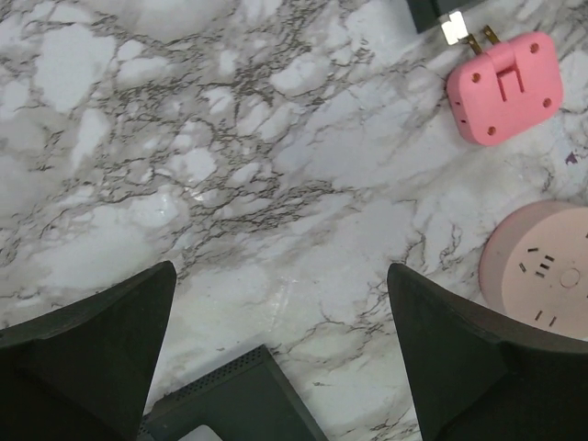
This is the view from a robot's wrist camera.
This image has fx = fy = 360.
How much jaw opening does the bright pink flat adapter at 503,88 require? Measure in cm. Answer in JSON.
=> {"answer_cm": 6.9}
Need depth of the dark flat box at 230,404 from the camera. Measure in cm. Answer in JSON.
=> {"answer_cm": 25.9}
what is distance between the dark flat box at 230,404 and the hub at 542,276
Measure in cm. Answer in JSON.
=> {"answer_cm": 23.9}
